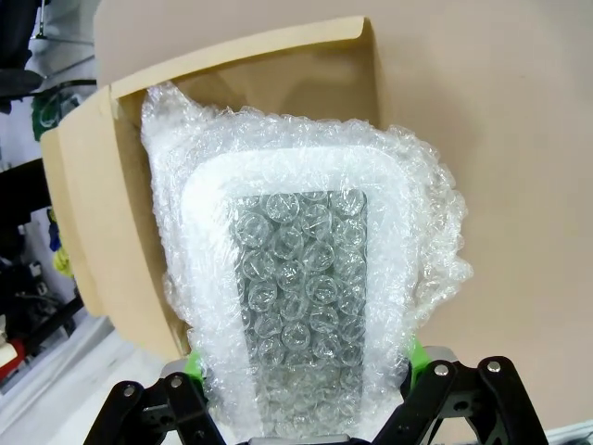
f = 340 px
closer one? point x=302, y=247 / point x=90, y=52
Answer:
point x=302, y=247
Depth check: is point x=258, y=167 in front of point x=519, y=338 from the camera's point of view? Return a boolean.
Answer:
true
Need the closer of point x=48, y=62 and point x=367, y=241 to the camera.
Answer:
point x=367, y=241
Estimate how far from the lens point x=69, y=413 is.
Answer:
94.0 cm
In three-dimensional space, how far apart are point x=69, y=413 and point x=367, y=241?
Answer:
142.9 cm
